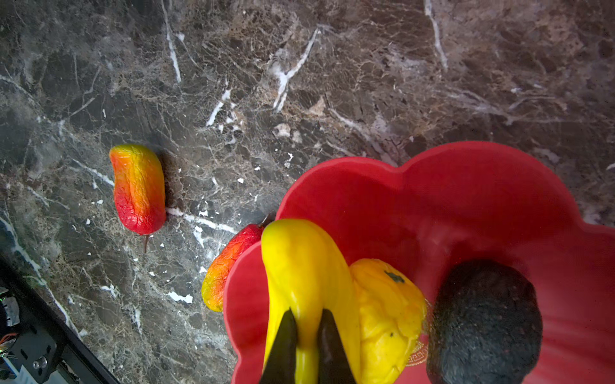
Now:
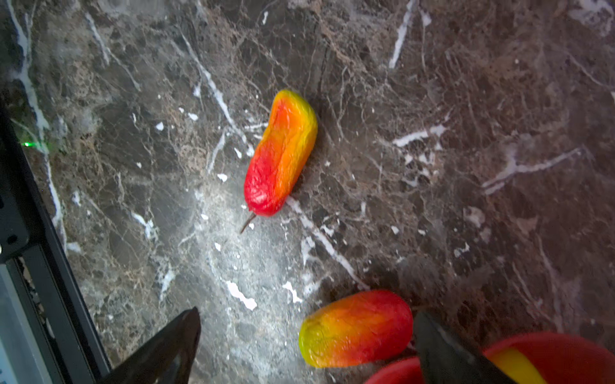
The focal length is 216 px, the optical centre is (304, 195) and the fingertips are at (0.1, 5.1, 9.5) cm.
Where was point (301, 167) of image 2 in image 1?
[154, 185]
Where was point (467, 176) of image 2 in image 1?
[261, 108]
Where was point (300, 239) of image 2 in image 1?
[192, 231]
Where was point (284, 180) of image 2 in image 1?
[139, 200]
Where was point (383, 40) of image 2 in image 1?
[166, 69]
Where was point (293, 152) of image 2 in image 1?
[134, 180]
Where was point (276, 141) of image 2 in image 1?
[121, 181]
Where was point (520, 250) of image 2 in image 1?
[325, 129]
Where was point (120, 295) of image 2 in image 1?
[119, 347]
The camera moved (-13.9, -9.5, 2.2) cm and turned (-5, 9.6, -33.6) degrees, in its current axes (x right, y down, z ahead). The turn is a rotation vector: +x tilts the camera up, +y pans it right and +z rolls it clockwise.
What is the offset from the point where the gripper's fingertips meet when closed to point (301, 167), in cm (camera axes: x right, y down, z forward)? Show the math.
Same point in image 1: (154, 185)
Lens distortion: small
Without the rotation = (154, 185) rotated by (5, -9.6, 33.6) degrees = (133, 57)
Parallax in x = 133 - 301 = -168 px
Pixels from centre = 133 - 304 = -171 px
Depth = (focal length · move right - pixels from centre · move ahead) / parallax = (216 · (-13.9) - (-171) · 2.2) / (-168) = (-3002.4 - (-376.2)) / (-168) = -2626.2 / (-168) = 15.6 cm
Right of the camera = (x - centre x) · depth / focal length = (301 - 304) · 15.6 / 216 = -0.2 cm
Down from the camera = (y - centre y) · depth / focal length = (167 - 195) · 15.6 / 216 = -2.0 cm
From the fingertips = (right, down, depth) - fingertips = (-0.2, -2.0, 15.6) - (0.1, 5.1, 9.5) = (-0.3, -7.1, 6.1) cm
Between the fingers? no
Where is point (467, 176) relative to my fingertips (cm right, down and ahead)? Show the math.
Same point in image 1: (261, 108)
Lens distortion: small
Without the rotation = (261, 108) rotated by (5, -9.6, 33.6) degrees = (288, 63)
Parallax in x = 288 - 467 = -179 px
Pixels from centre = 288 - 304 = -16 px
Depth = (focal length · move right - pixels from centre · move ahead) / parallax = (216 · (-13.9) - (-16) · 2.2) / (-179) = (-3002.4 - (-35.2)) / (-179) = -2967.2 / (-179) = 16.6 cm
Right of the camera = (x - centre x) · depth / focal length = (467 - 304) · 16.6 / 216 = 12.5 cm
Down from the camera = (y - centre y) · depth / focal length = (176 - 195) · 16.6 / 216 = -1.5 cm
From the fingertips = (right, down, depth) - fingertips = (12.5, -1.5, 16.6) - (0.1, 5.1, 9.5) = (12.4, -6.6, 7.1) cm
Between the fingers? no
